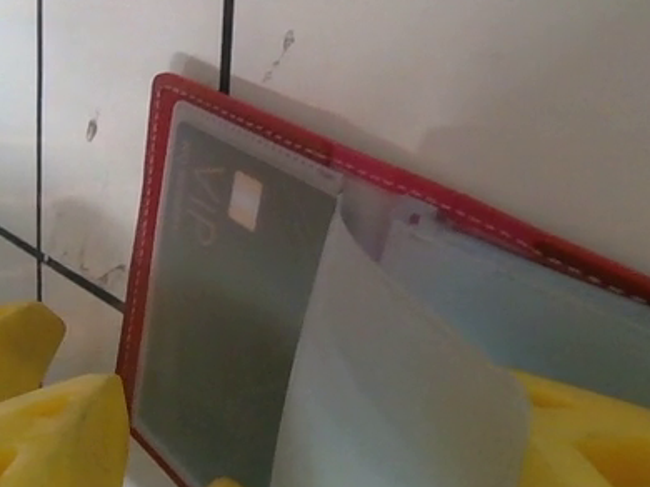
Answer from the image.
Prompt: If the gripper moves 5 in in the direction it points, is it still short of the thin credit card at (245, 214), or not? True or false?
Response: False.

Prompt: distance left right from fingers to the thin credit card (inches)? Reply in plain English.
Response: For the fingers to line up with the thin credit card, the hand should shift 0.4 in left.

